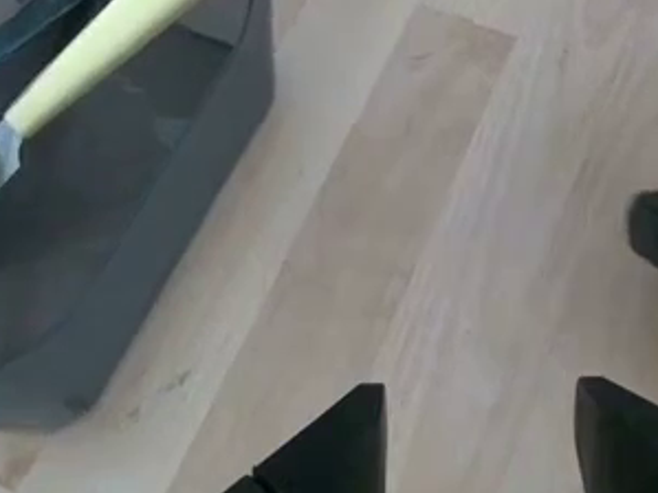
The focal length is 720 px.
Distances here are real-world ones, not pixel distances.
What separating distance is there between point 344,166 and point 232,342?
8.4 cm

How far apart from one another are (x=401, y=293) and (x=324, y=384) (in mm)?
44

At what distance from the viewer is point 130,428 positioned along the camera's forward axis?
0.26 meters

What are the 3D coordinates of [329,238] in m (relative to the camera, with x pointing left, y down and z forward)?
(-0.001, -0.003, 0.280)

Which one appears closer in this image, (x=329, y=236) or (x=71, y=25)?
(x=329, y=236)

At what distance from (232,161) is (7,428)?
4.83 inches

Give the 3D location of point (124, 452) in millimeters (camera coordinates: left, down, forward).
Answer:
(70, 71, 252)

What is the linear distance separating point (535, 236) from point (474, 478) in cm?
9.7

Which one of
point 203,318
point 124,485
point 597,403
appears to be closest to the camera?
point 597,403

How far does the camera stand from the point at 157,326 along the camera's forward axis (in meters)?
0.27

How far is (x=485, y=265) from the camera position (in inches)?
10.66

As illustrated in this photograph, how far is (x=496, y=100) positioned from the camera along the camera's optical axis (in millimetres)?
301

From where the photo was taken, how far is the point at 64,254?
0.28 metres

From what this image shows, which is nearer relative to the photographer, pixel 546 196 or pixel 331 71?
pixel 546 196

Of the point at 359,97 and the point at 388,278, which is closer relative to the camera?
the point at 388,278

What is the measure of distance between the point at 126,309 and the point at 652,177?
20.9cm

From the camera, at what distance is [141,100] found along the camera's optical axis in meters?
0.31

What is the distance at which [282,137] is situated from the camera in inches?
11.81

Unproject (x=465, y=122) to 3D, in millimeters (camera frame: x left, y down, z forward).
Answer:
(-58, -52, 297)

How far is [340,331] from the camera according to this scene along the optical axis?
0.26 meters

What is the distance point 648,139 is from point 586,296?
78 millimetres

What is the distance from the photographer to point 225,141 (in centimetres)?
27.3

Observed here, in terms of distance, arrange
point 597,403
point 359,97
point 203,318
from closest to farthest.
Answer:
1. point 597,403
2. point 203,318
3. point 359,97
